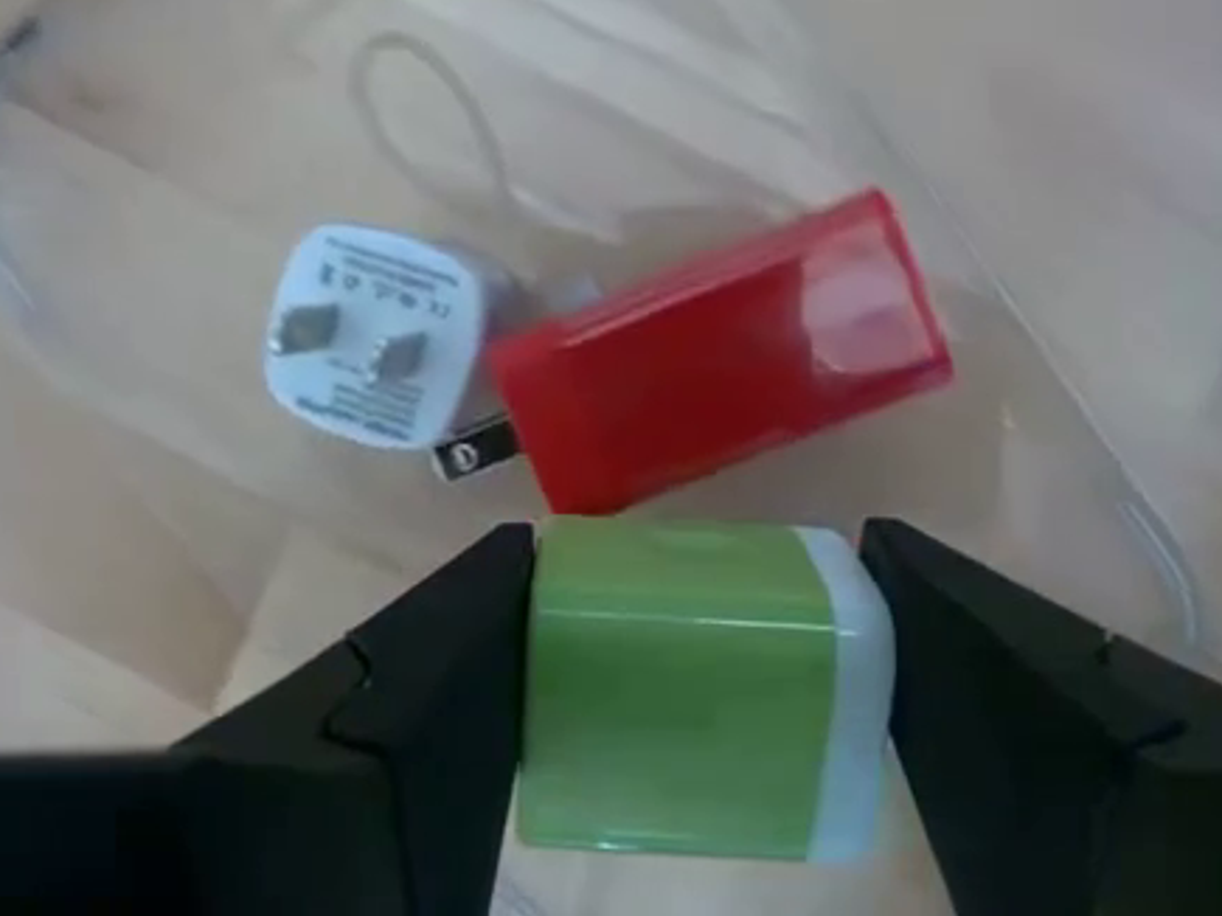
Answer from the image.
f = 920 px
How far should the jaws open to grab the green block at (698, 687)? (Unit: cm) 3.7 cm.
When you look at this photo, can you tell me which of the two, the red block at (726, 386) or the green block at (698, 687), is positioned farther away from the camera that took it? The red block.
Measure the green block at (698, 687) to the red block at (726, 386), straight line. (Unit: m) 0.041 m.
